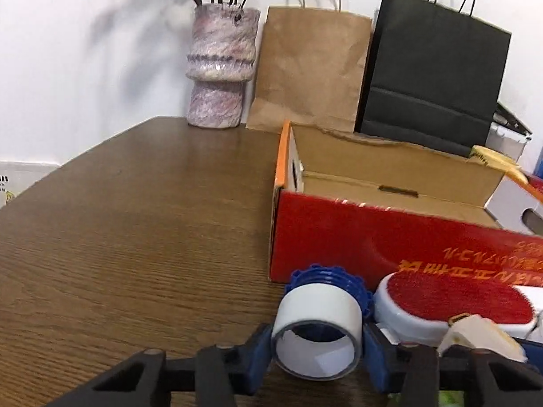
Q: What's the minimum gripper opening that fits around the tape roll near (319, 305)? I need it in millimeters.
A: 38
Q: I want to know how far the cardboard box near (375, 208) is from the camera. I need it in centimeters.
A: 20.6
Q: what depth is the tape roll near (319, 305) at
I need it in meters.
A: 0.141
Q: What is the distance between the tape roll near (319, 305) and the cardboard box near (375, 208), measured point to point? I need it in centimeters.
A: 8.9
